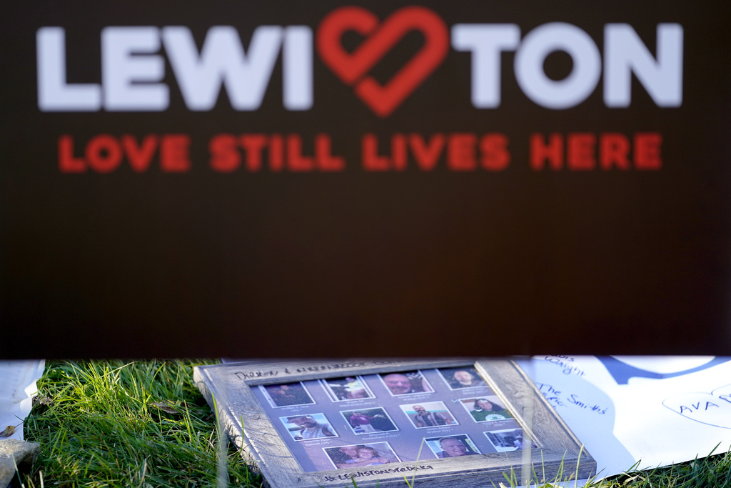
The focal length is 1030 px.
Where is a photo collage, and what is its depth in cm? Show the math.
Pixel: (390, 419)
Edges: (271, 419), (515, 419)
Apparent size = 515 - 271 = 244 px
Physical size ~ 26.9 cm
Distance from the camera = focal length * physical size / apparent size = 1030 * 26.9 / 244 = 113.6 cm
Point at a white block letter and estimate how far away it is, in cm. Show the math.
Pixel: (222, 65)
Edges: (171, 65), (273, 65)
Apparent size = 273 - 171 = 102 px
Physical size ~ 8.7 cm
Distance from the camera = focal length * physical size / apparent size = 1030 * 8.7 / 102 = 87.9 cm
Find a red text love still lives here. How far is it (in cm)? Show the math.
Pixel: (370, 154)
Edges: (58, 154), (659, 150)
Apparent size = sqrt((659 - 58)**2 + (154 - 150)**2) = 601 px
Physical size ~ 51.7 cm
Distance from the camera = focal length * physical size / apparent size = 1030 * 51.7 / 601 = 88.6 cm
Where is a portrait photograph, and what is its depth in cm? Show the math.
Pixel: (362, 455)
Edges: (328, 456), (395, 454)
Apparent size = sqrt((395 - 328)**2 + (456 - 454)**2) = 67 px
Physical size ~ 7.1 cm
Distance from the camera = focal length * physical size / apparent size = 1030 * 7.1 / 67 = 109.1 cm
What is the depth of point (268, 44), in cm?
88.1
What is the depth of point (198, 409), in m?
1.248
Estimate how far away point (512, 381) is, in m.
1.213
